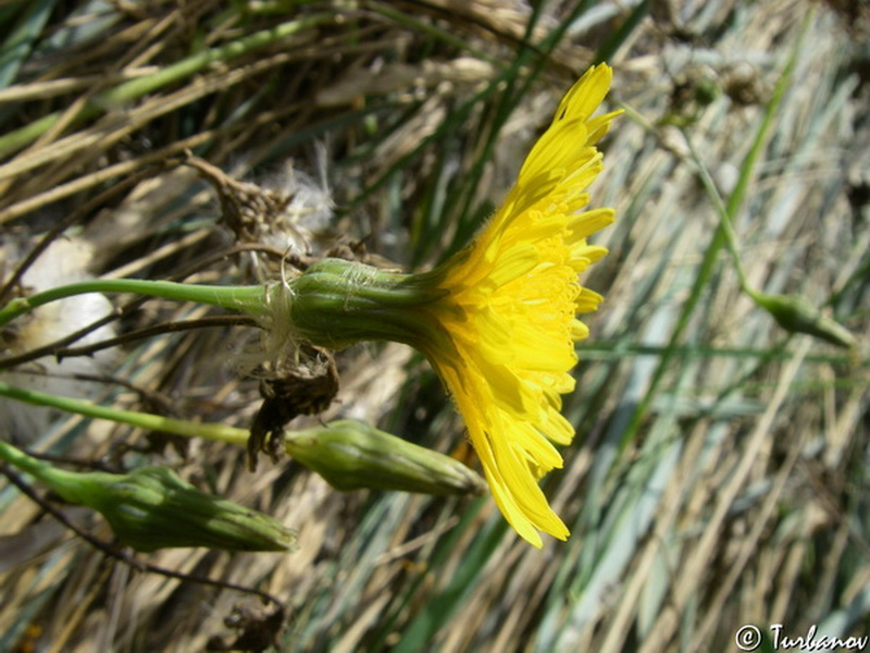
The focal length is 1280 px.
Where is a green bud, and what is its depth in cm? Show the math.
Pixel: (377, 460)
Edge pixels: (286, 441), (484, 484)
Size in the image = √((484 - 286)² + (484 - 441)²) = 203 px
Real size ≈ 1.8 cm
Depth = focal length · real size / size in the image = 1280 · 1.8 / 203 = 11.3 cm
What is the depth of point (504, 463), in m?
0.096
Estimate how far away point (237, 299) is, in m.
0.099
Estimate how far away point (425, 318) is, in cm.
9.8
